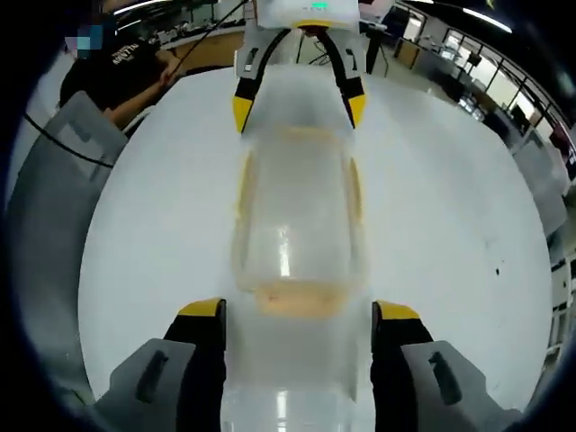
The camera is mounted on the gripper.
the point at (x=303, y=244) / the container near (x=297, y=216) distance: 0.03 m
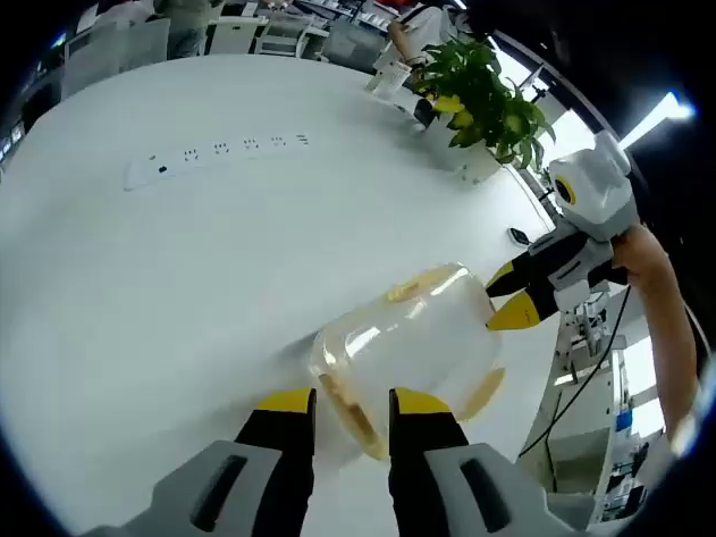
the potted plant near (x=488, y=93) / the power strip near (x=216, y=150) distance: 0.49 m
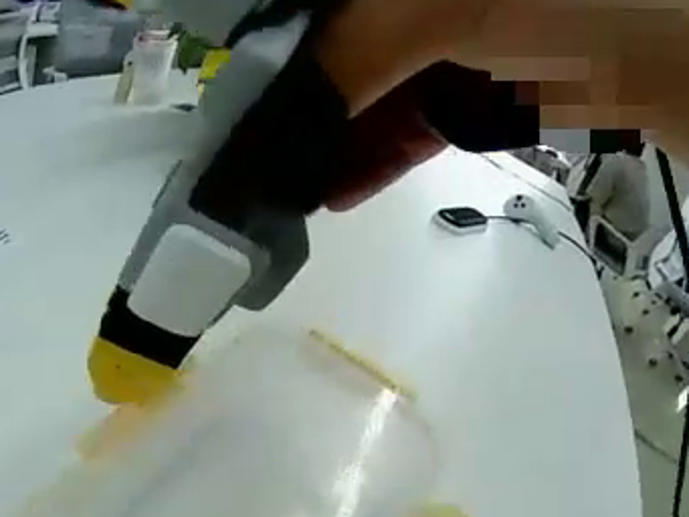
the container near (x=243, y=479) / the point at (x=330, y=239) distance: 0.29 m
